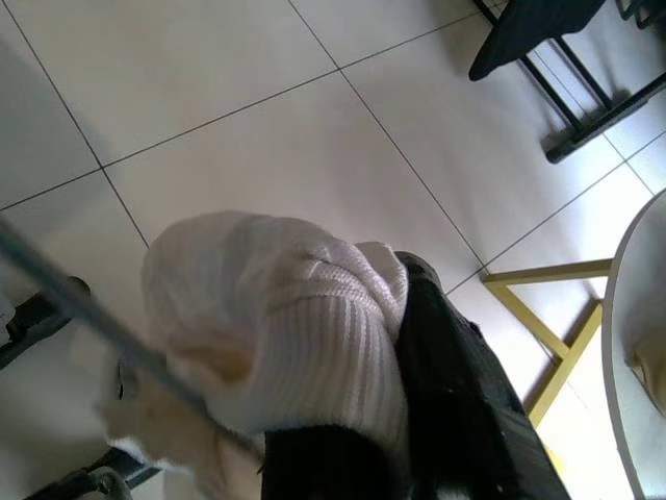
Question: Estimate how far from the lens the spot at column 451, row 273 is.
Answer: The camera is 85 centimeters from the spot at column 451, row 273.

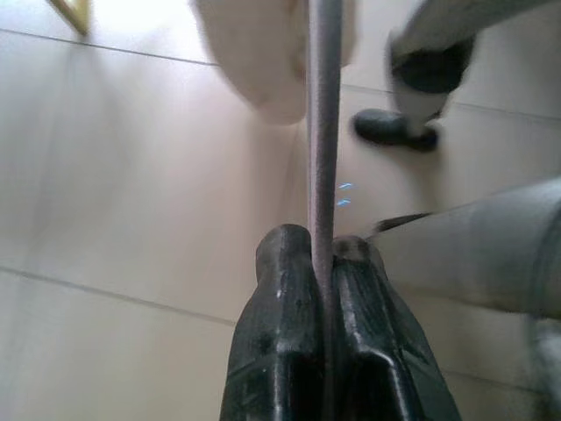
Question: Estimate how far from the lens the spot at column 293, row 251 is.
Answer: The camera is 8 centimeters from the spot at column 293, row 251.

